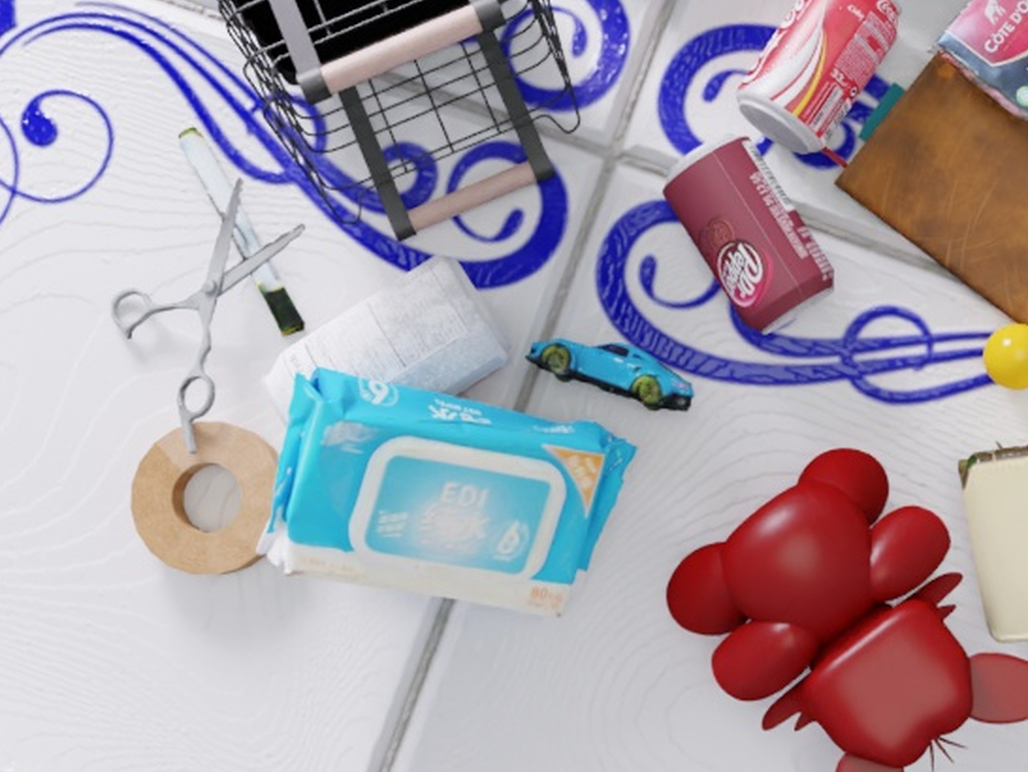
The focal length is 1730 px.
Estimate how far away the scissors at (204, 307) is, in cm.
105.5
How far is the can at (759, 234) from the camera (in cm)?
104.9
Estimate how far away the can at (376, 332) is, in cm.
103.9
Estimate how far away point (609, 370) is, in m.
1.034
